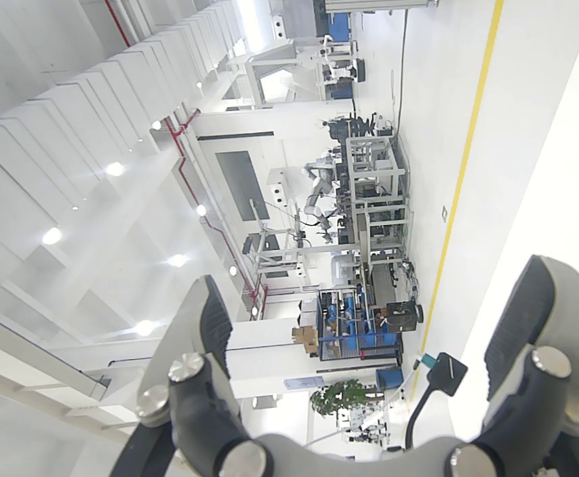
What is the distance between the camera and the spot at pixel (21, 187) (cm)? roughly 658 cm
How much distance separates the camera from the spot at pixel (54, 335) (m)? roughly 7.16 m
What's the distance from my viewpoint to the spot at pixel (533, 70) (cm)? roughly 121 cm
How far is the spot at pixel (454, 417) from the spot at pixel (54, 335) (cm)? roughly 823 cm
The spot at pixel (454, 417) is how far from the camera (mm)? roughly 664 mm
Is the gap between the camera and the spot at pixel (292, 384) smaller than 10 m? yes
